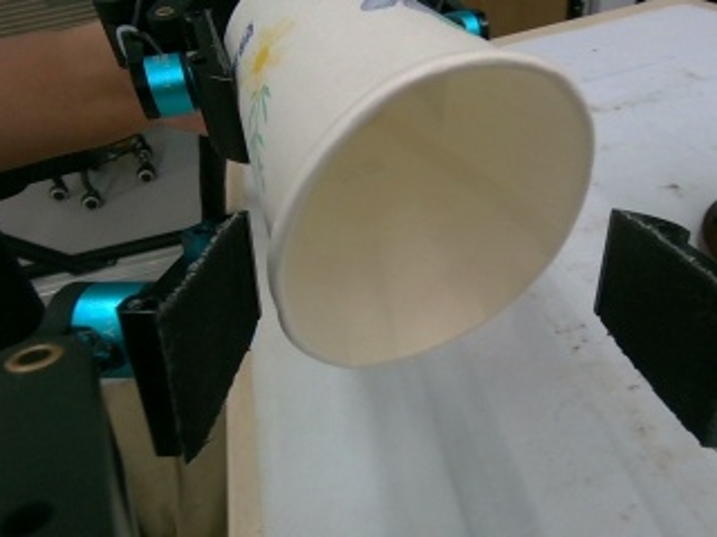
How far away does the spot at (579, 233) sit from the point where this was shot? Reply in plain English.
Answer:
That's 26.2 cm.
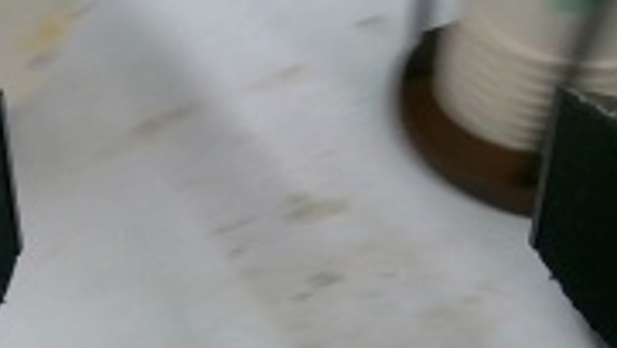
How far away does the spot at (492, 281) sit from the point where this was shot? Reply in plain English.
Answer:
That's 24.3 cm.
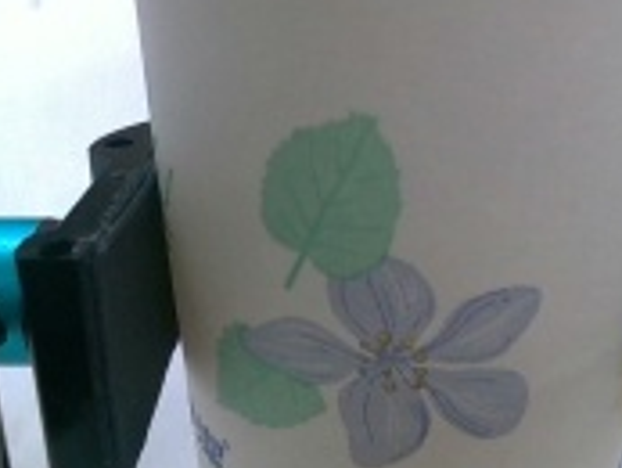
How far away does the spot at (508, 207) sit from the point where this was shot? Reply in plain English.
Answer:
That's 6.1 cm.
